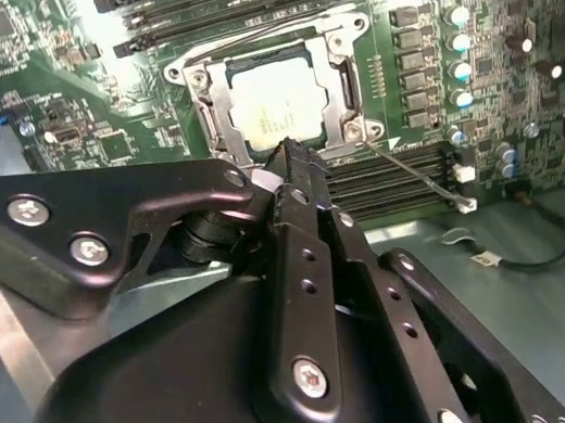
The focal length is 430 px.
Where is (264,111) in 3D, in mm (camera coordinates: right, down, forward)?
(-9, -51, 215)

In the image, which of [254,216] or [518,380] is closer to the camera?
[518,380]

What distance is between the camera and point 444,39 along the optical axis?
0.680 feet

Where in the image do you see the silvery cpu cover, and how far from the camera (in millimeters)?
(338, 97), 215 millimeters

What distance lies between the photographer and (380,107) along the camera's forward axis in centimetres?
22.5

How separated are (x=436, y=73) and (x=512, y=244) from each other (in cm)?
9.7

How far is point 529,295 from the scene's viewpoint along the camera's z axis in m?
0.201

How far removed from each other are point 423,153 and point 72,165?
19.5 centimetres

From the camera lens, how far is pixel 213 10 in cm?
19.5

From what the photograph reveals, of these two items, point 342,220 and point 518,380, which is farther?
point 342,220

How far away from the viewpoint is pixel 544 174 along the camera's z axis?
24.9 cm

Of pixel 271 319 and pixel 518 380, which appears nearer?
pixel 271 319

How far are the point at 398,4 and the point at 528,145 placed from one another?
10.9 centimetres

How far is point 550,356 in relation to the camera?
0.175 m

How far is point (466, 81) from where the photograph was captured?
8.61 inches

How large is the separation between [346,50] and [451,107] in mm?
66

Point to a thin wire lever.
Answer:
(427, 180)

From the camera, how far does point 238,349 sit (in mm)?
70

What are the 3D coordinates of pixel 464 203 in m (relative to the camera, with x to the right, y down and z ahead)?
(0.098, -0.005, 0.237)
